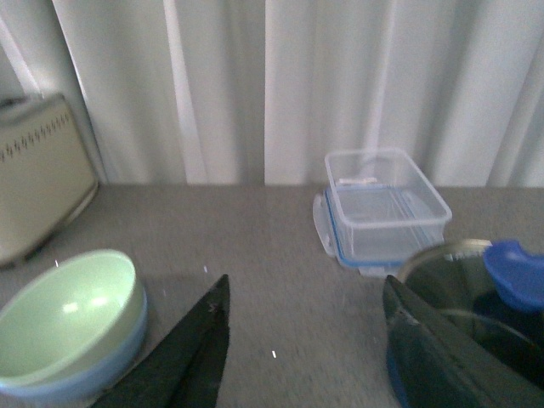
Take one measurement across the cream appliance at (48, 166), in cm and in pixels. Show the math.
Real span ~ 21.9 cm
Edges: (48, 97), (48, 235)
Span in pixels = 235 - 97 = 138 px
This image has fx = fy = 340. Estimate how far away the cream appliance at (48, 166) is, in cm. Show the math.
Distance from the camera = focal length * real span / span in pixels = 340 * 21.9 / 138 = 54.0 cm
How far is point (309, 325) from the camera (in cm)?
37.0
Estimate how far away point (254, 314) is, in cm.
38.6
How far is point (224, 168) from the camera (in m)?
0.637
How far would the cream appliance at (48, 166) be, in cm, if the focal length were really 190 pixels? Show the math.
Distance from the camera = focal length * real span / span in pixels = 190 * 21.9 / 138 = 30.2 cm
